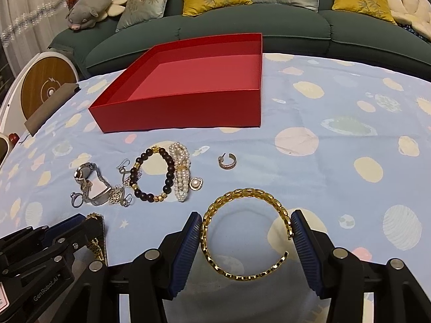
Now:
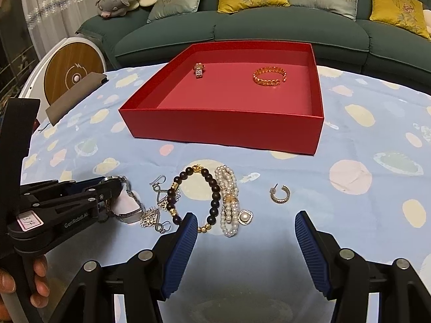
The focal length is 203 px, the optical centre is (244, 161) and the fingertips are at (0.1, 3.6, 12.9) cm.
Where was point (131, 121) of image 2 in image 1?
[100, 118]
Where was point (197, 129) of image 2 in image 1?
[156, 116]
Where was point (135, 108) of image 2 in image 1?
[103, 104]
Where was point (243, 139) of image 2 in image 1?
[195, 120]
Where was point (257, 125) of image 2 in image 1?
[203, 103]
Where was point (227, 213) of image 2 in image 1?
[178, 180]
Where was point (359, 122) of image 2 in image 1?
[307, 95]
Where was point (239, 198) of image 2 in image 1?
[190, 169]
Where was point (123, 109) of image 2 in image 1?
[92, 107]
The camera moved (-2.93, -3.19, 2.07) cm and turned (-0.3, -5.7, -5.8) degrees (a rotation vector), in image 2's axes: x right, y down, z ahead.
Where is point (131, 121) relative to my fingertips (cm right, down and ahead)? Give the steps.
Match in image 1: (100, 118)
Lens distortion: too large to triangulate
Depth ≈ 22.8 cm
Right of the camera ≈ -14.4 cm
Down from the camera ≈ -5.1 cm
Offset = (right, down, depth) − fingertips = (-14.4, -5.1, 22.8) − (0.1, 3.6, 12.9) = (-14.5, -8.7, 9.9) cm
If I closed now, would that point be between the fingertips? no
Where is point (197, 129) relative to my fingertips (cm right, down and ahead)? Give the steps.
Match in image 1: (156, 116)
Lens distortion: too large to triangulate
Depth ≈ 21.6 cm
Right of the camera ≈ -5.2 cm
Down from the camera ≈ -3.5 cm
Offset = (right, down, depth) − fingertips = (-5.2, -3.5, 21.6) − (0.1, 3.6, 12.9) = (-5.3, -7.1, 8.7) cm
If I closed now, would that point be between the fingertips? no
